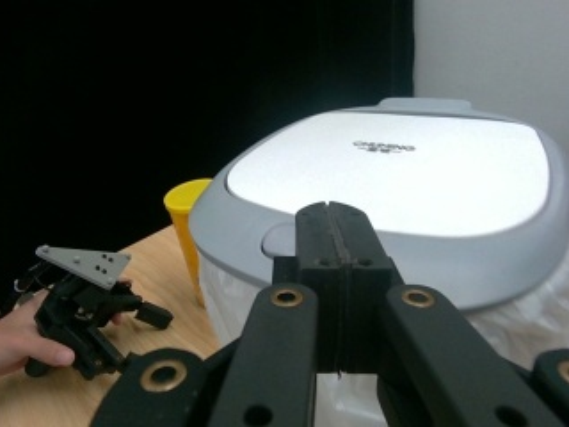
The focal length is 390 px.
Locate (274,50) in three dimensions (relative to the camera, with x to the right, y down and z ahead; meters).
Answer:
(-0.027, -0.477, 1.131)

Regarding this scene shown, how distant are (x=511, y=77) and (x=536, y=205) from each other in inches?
65.54

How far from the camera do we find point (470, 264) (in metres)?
0.140

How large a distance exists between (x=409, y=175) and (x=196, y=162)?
0.920m

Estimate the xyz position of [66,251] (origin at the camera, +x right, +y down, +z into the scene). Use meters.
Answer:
(-0.195, 0.034, 0.350)

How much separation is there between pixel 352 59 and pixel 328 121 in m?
1.231

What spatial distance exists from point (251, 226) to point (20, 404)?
39.7 centimetres

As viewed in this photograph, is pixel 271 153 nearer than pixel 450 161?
No

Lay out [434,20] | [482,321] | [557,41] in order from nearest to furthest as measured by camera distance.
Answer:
[482,321]
[557,41]
[434,20]

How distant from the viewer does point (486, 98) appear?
1.604 m

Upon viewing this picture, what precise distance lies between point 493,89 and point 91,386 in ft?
5.665

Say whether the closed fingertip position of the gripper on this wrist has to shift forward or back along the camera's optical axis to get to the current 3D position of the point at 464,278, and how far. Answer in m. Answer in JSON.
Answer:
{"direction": "forward", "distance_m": 0.024}

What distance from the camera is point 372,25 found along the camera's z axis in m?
1.409

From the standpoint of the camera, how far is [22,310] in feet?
1.258

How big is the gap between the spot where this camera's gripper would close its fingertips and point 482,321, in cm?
7.0

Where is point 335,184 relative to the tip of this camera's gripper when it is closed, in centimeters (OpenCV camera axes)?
(1.4, -2.1, 8.6)

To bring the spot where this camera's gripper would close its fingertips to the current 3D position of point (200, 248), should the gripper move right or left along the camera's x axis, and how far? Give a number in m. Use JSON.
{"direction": "left", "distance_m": 0.051}

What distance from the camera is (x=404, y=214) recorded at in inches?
6.53

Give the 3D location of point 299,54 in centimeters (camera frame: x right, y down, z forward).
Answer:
(4.9, -49.7, 120.1)

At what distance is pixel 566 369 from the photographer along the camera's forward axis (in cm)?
5.5

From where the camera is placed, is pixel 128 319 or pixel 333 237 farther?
pixel 128 319

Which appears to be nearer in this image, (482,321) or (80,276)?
(482,321)

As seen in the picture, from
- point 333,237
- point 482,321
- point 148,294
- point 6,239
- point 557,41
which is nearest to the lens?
point 333,237

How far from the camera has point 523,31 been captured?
55.95 inches

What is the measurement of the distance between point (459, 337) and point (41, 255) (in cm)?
36.2

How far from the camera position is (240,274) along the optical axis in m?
0.162

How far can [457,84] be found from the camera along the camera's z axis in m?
1.646
